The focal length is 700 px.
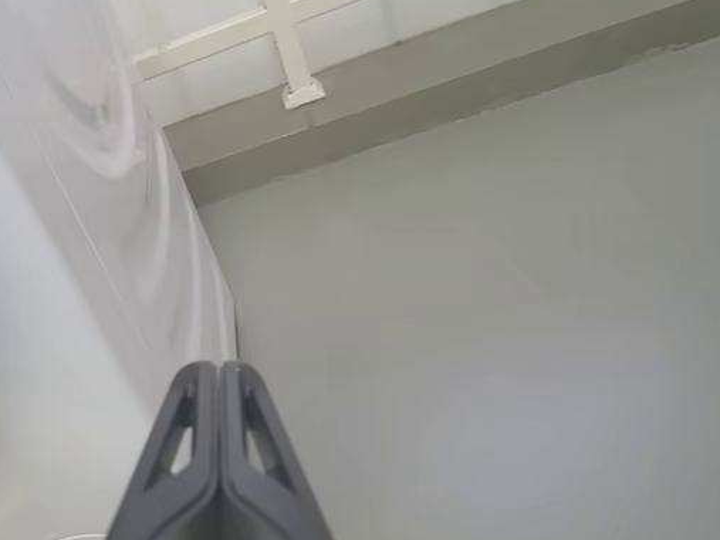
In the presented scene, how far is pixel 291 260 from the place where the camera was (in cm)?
102.0

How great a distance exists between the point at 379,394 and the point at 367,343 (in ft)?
0.285

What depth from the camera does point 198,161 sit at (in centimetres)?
119.5

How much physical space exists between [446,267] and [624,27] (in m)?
0.545

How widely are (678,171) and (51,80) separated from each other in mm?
785

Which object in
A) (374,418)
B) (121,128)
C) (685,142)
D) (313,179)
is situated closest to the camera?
(121,128)

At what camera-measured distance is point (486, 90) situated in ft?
3.987

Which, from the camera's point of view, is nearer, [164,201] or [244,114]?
[164,201]

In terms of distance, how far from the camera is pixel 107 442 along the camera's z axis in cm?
45.1

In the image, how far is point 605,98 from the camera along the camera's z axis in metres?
1.178

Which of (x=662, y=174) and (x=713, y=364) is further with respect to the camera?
(x=662, y=174)

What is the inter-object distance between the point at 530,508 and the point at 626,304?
0.273 m

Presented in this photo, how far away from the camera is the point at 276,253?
3.422 feet

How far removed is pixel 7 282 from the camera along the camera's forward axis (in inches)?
14.70

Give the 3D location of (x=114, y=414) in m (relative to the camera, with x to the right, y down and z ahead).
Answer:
(-0.162, 0.095, 0.438)

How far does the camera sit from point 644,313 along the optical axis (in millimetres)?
776

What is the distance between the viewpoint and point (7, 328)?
388mm

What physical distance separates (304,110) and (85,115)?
775mm

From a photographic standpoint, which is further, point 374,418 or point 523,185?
point 523,185

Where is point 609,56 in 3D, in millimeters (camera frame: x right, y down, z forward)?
(375, -330, 1225)

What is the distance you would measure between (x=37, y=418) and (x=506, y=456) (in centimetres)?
41.8

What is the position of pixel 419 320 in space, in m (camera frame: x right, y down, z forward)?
(0.064, 0.059, 0.845)

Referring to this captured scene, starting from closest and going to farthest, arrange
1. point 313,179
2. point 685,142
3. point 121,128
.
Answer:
point 121,128, point 685,142, point 313,179
